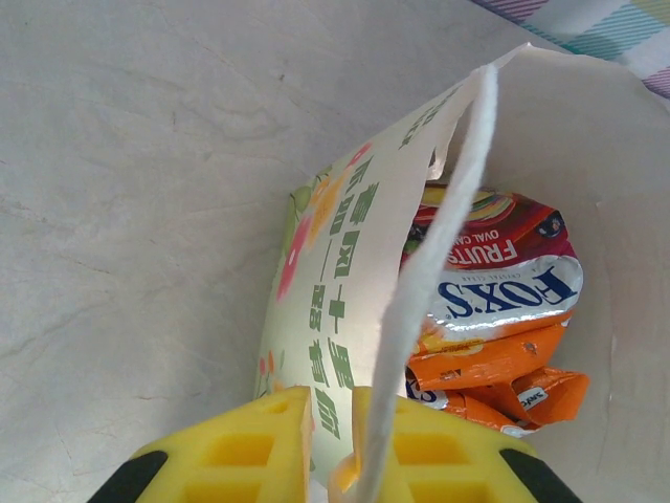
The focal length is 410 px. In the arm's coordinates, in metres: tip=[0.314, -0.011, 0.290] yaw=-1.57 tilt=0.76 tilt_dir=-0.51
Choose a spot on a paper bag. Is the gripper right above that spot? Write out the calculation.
Paper bag: pixel (582, 136)
Going straight down, the gripper lands at: (192, 353)
Error right in the picture ≈ 0.162 m
Error up in the picture ≈ 0.115 m
Picture right, in the arm's axes = (cos(yaw), sin(yaw)) = (cos(-1.57), sin(-1.57)) = (0.001, -1.000)
Picture up, in the arm's axes = (-sin(yaw), cos(yaw)) = (1.000, 0.001)
Move = error right · picture right + error up · picture up = 0.162 · (0.001, -1.000) + 0.115 · (1.000, 0.001) = (0.115, -0.162) m
Goal = tip + move = (0.314, -0.011) + (0.115, -0.162) = (0.429, -0.173) m
Distance to move = √(0.115² + (-0.162)²) = 0.199 m
Lined up (within 0.02 m)? 0.199 ≥ 0.02, so no
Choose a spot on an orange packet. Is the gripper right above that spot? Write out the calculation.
Orange packet: pixel (471, 364)
Going straight down, the gripper lands at: (192, 353)
Error right in the picture ≈ 0.083 m
Error up in the picture ≈ 0.003 m
Picture right, in the arm's axes = (cos(yaw), sin(yaw)) = (cos(-1.57), sin(-1.57)) = (0.001, -1.000)
Picture up, in the arm's axes = (-sin(yaw), cos(yaw)) = (1.000, 0.001)
Move = error right · picture right + error up · picture up = 0.083 · (0.001, -1.000) + 0.003 · (1.000, 0.001) = (0.003, -0.083) m
Goal = tip + move = (0.314, -0.011) + (0.003, -0.083) = (0.317, -0.094) m
Distance to move = √(0.003² + (-0.083)²) = 0.083 m
Lined up (within 0.02 m)? 0.083 ≥ 0.02, so no
